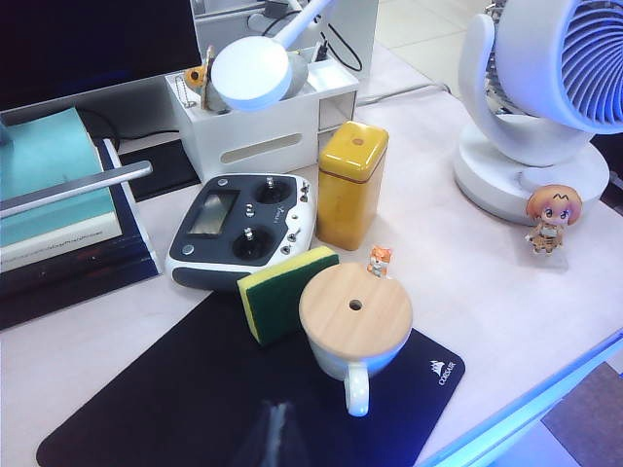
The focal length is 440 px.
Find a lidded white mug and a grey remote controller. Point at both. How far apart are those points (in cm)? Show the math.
Lidded white mug: pixel (355, 321), depth: about 39.4 cm
Grey remote controller: pixel (241, 229), depth: about 50.7 cm
Offset across the image: about 14.8 cm
Depth offset = 50.7 - 39.4 = 11.3 cm
Total distance = sqrt(offset across the image^2 + depth offset^2) = sqrt(14.8^2 + 11.3^2) = 18.6 cm
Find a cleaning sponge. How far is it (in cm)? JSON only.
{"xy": [283, 293], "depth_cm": 44.3}
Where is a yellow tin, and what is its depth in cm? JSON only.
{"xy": [350, 183], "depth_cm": 48.3}
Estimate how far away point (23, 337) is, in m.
0.467
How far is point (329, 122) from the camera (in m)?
0.636
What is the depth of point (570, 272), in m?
0.550
